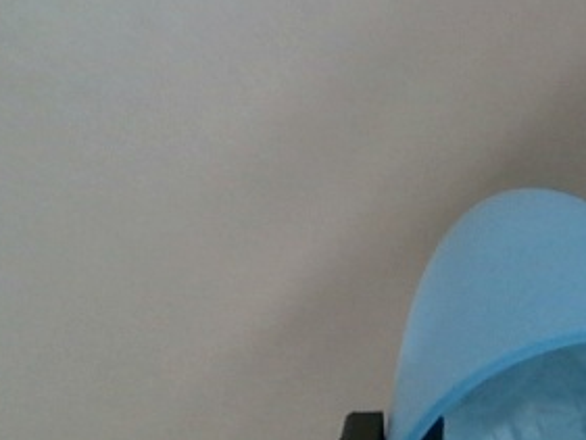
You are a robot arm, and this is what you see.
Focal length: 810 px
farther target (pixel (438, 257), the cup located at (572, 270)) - pixel (438, 257)
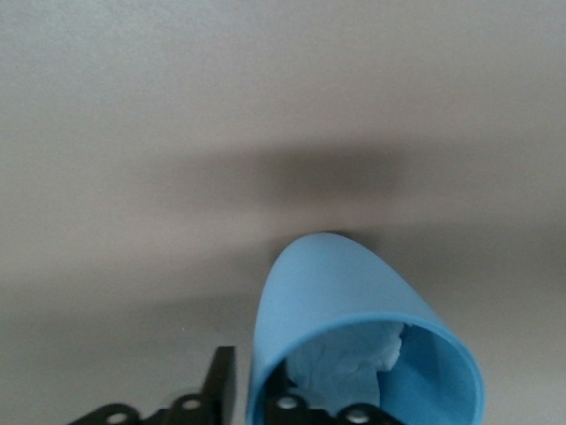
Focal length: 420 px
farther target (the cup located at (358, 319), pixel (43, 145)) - pixel (43, 145)
